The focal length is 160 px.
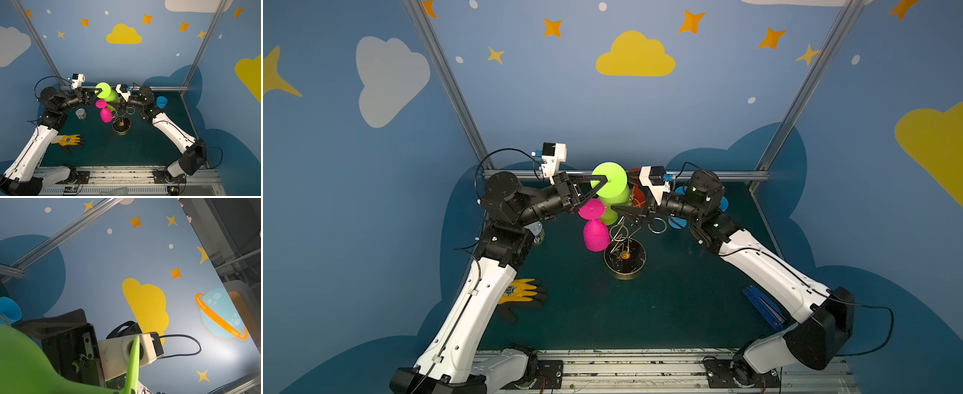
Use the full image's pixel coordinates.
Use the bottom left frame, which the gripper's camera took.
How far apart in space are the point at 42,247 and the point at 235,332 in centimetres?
102.1

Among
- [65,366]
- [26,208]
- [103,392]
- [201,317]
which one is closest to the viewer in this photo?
[103,392]

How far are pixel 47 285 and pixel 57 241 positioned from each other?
0.694ft

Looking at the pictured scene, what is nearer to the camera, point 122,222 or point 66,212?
point 66,212

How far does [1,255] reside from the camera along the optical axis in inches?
26.54

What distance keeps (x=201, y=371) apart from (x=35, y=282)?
3.086 feet

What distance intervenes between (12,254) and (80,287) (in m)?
0.34

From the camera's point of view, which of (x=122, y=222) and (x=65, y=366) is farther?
(x=122, y=222)

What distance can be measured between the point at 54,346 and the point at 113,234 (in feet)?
2.25

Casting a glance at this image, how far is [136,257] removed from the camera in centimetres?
78.3

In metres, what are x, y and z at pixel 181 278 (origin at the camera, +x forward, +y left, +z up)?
(0.780, -0.245, 0.075)

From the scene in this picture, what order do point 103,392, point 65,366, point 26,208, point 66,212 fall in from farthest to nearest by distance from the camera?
point 66,212, point 26,208, point 65,366, point 103,392

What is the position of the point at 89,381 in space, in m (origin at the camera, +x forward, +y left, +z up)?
(0.176, 0.049, -0.095)

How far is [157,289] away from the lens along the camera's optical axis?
781 millimetres

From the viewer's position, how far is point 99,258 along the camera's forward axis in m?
0.79

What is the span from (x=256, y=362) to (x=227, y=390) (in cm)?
19.3

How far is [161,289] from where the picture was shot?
30.74 inches

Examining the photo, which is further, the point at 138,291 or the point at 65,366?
the point at 138,291

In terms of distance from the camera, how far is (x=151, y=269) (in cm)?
78.2

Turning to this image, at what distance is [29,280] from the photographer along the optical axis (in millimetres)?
791

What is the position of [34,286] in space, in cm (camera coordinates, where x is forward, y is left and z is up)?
(79.1, 50.4, 4.3)

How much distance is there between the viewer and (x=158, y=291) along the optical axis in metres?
0.78

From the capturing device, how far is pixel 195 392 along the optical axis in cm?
77.5
